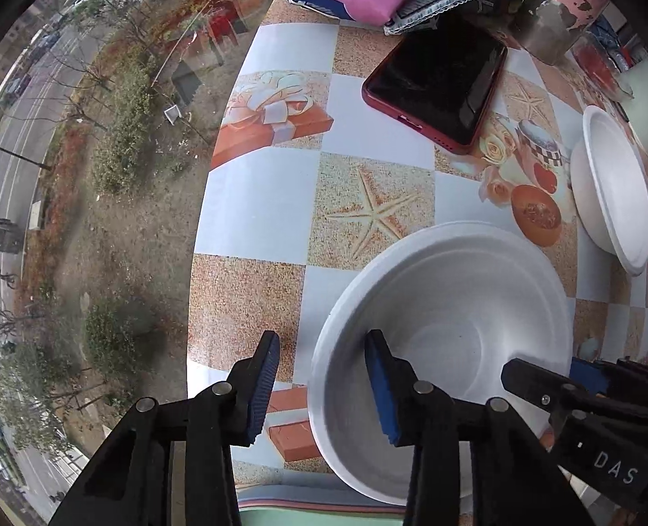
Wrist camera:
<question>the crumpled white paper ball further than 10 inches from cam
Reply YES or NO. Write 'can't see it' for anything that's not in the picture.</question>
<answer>can't see it</answer>
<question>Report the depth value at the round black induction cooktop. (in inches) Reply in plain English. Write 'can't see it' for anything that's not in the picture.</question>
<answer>can't see it</answer>
